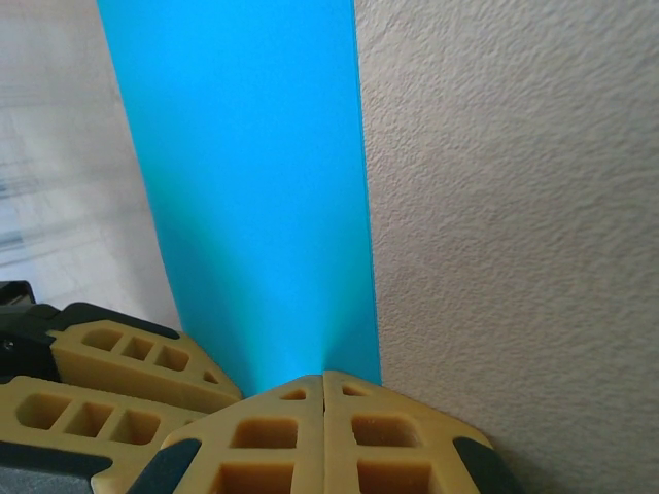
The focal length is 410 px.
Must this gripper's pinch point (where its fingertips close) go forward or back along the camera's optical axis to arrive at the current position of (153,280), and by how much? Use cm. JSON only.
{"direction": "forward", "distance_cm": 6.3}

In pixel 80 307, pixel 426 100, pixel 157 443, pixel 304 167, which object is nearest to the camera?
pixel 426 100

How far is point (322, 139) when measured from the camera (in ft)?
0.211

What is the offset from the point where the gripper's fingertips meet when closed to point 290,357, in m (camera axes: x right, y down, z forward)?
(-0.009, -0.007, 0.002)

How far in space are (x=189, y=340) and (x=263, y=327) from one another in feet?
0.167

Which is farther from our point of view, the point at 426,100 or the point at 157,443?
the point at 157,443

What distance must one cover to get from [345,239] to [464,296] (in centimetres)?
2.2

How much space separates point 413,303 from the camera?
0.201 ft

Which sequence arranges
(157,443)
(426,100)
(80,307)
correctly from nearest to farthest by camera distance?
(426,100) → (157,443) → (80,307)

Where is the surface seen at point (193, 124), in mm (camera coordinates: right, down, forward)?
(-31, -28, 94)

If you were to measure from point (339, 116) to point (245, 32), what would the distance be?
26 millimetres

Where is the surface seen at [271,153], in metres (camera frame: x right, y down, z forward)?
(-0.010, -0.017, 0.076)

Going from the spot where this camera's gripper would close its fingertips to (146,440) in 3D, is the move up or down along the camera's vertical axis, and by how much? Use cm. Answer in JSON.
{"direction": "down", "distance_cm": 1.8}

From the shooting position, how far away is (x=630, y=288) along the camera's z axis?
4.0cm

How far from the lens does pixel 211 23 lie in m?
0.077

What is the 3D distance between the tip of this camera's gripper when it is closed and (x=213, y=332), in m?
0.049

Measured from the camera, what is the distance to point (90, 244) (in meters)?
0.217

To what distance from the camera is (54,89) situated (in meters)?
0.172

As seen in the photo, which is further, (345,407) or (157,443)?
(157,443)

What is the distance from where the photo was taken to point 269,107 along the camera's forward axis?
0.236ft

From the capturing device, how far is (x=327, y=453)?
0.061m

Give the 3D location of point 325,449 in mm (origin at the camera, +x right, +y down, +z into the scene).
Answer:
(0, 31, 62)

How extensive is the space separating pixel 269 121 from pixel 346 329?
4.1 cm

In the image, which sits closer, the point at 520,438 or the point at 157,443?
the point at 520,438

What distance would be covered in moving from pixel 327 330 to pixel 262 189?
0.103ft

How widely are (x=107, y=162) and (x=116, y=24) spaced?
5.8 centimetres

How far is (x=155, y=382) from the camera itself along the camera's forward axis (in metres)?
0.119
